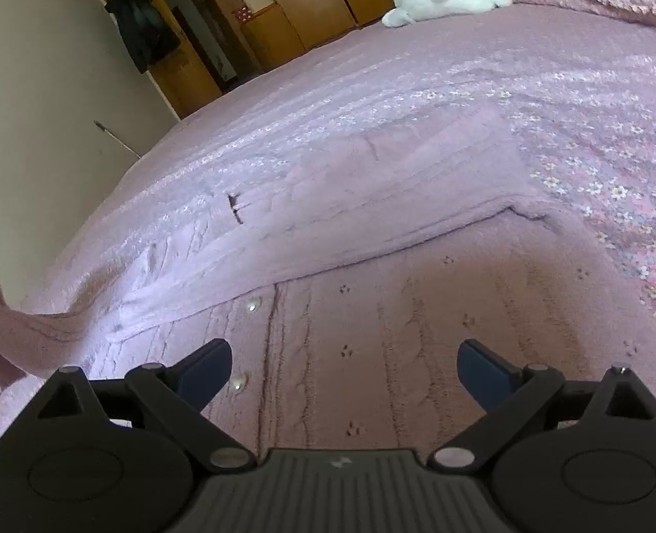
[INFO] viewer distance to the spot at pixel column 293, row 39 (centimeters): 236.1
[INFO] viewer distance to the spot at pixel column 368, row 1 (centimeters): 210.6
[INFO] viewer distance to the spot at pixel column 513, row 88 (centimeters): 34.9
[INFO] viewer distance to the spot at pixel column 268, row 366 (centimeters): 23.3
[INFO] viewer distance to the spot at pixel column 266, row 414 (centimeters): 20.6
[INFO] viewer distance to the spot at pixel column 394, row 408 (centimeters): 17.5
